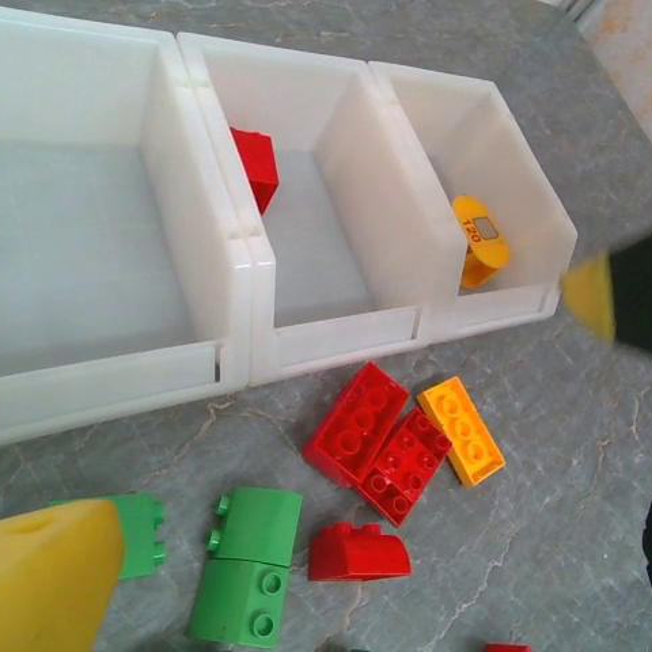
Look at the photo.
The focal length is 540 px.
> From which side of the photo should a sideways-moving cover start so that the orange brick @ (461, 431) stays visible longer than the green block @ (250, 564), right or left? Format: JSON
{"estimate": "left"}
> If you crop this photo from the top edge downward, is the green block @ (250, 564) the last of the two to be cut away, compared with the orange brick @ (461, 431)? Format: JSON
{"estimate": "yes"}
> If the photo is revealed on screen with an upward wipe, which of the orange brick @ (461, 431) or the green block @ (250, 564) shows up first? Format: JSON
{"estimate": "the green block"}
> If a point cloud filter discards everything nearer than a cutoff distance, which of the green block @ (250, 564) or the orange brick @ (461, 431) could survive while the other is cut? Format: JSON
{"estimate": "the orange brick"}
> If objects are stored in an array ordered by image column, with index 0 at the left, which gets the last index: the orange brick @ (461, 431) or the green block @ (250, 564)? Format: JSON
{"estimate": "the orange brick"}
> If this image were rotated 180 degrees, which side of the gripper would the lone red brick @ (257, 163) be on, left or right? Format: JSON
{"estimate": "right"}
